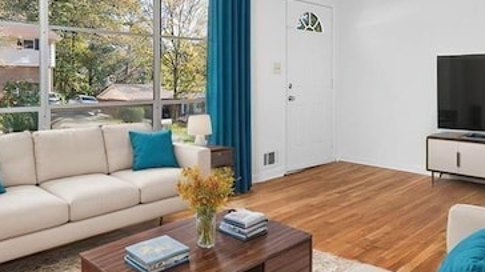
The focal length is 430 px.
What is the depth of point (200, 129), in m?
4.36
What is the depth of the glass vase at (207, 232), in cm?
230.5
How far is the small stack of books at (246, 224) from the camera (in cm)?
250.4
